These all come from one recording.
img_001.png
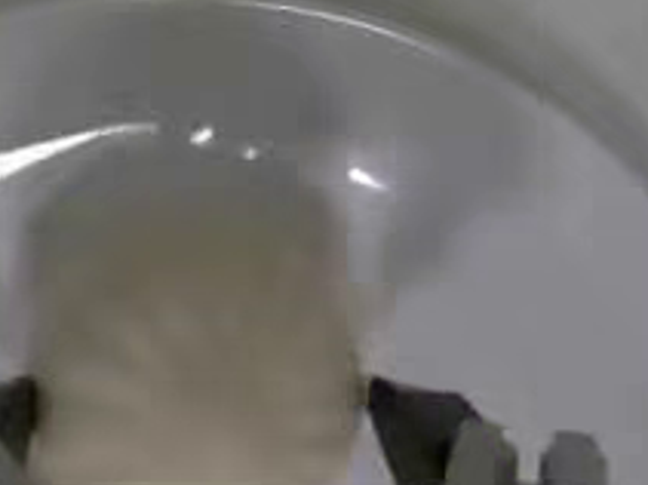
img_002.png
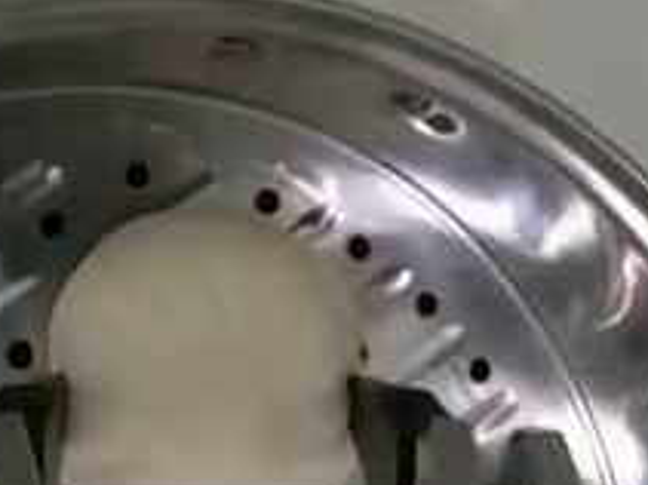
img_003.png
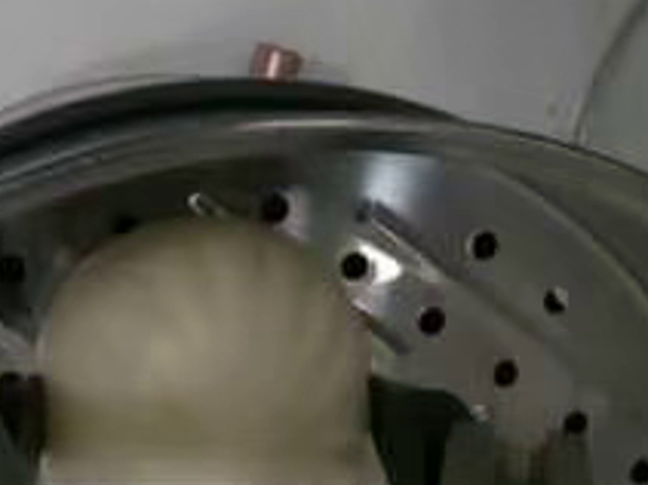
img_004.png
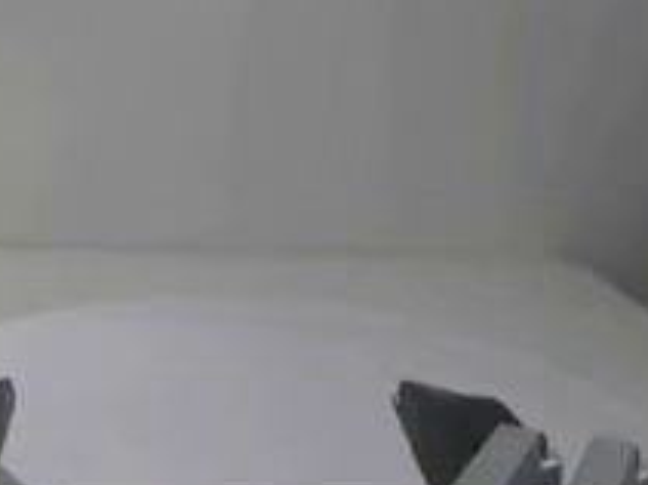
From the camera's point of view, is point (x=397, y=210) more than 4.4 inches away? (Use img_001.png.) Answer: Yes
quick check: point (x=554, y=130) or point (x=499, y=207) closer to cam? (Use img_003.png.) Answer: Point (x=499, y=207)
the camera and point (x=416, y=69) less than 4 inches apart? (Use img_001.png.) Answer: No
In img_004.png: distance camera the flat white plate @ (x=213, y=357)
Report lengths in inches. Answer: 19.5 inches
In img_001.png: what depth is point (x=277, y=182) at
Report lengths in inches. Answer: 9.6 inches
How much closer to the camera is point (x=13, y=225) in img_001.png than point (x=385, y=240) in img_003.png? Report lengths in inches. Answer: 1.4 inches
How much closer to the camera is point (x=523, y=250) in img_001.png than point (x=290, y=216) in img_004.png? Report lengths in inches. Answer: 17.8 inches
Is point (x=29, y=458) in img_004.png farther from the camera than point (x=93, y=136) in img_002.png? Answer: Yes
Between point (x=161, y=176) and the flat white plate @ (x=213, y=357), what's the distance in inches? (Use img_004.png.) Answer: 9.0 inches
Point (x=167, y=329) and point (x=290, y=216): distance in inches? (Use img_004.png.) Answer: 9.2 inches
